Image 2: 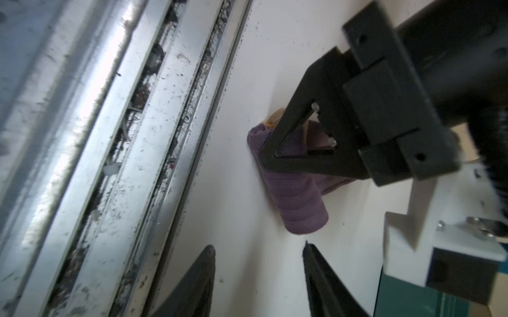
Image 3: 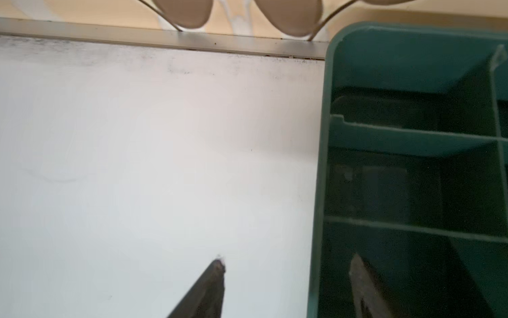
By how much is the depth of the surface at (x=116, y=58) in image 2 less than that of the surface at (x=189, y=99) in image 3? 14.8 centimetres
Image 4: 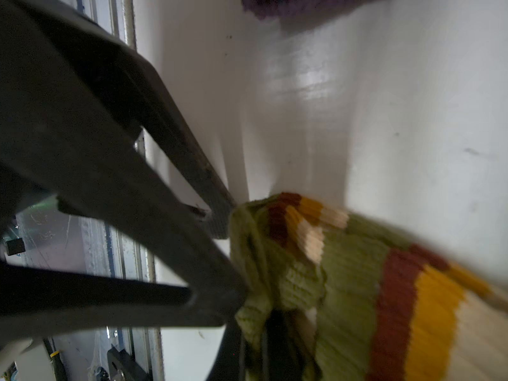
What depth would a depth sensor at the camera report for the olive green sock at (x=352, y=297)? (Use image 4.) 7.1 centimetres
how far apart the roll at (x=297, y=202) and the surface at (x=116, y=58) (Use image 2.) 15.3 centimetres
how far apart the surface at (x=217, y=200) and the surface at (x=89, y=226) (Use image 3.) 12.2 centimetres
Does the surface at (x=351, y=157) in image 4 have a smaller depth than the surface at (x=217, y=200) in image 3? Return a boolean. true
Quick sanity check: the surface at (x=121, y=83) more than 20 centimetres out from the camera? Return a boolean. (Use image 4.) false
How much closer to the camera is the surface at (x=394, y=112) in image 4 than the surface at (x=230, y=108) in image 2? 8.7 centimetres
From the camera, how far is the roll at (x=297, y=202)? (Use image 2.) 14.7 centimetres
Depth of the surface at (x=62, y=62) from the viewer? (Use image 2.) 9.3 centimetres
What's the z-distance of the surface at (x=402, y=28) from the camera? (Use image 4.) 5.9 centimetres
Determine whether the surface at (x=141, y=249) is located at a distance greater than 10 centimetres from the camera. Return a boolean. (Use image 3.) true
